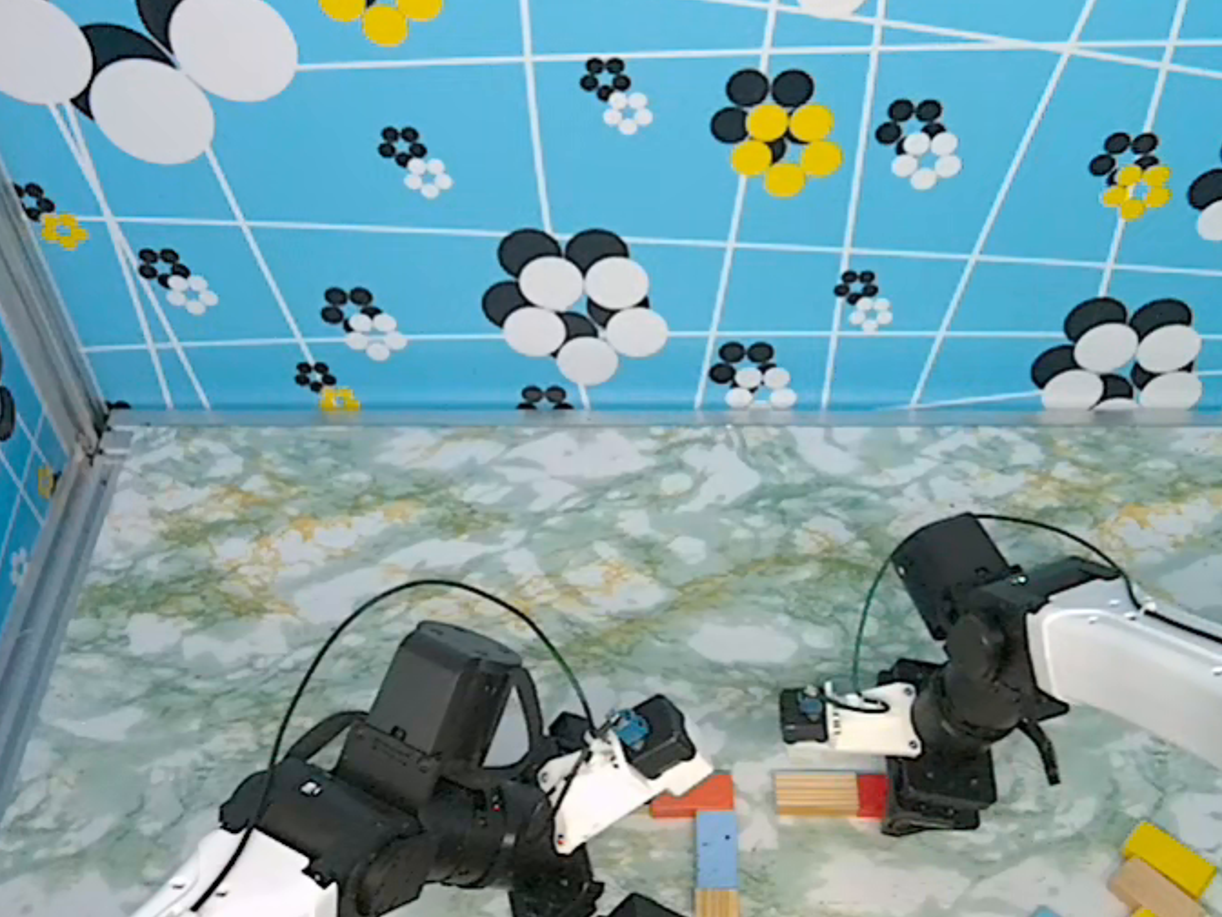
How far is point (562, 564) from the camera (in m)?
1.125
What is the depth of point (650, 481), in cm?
118.4
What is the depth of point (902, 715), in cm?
90.5
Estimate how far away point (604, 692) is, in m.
1.052
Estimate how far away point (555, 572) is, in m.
1.119
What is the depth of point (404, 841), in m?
0.613
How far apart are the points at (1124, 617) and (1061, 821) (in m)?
0.335
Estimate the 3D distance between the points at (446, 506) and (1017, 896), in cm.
56.3
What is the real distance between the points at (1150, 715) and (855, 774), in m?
0.352
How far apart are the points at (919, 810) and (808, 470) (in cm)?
38.9
